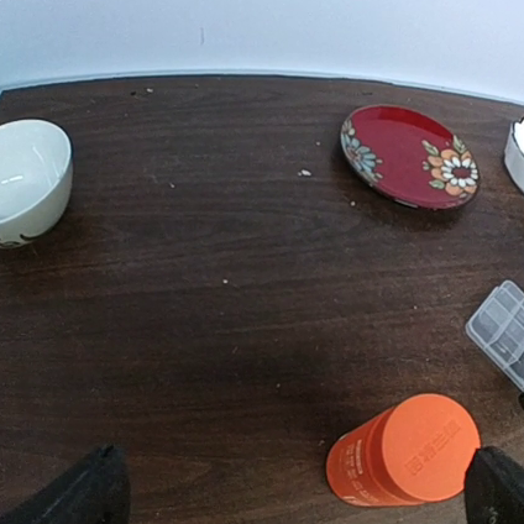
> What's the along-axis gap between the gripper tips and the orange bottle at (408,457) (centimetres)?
5.2 centimetres.
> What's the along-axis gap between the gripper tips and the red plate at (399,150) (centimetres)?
37.9 centimetres.
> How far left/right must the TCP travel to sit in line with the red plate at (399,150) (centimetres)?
Right 10.9 centimetres.
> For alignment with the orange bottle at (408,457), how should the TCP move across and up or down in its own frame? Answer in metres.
Right 0.049 metres and down 0.060 metres.
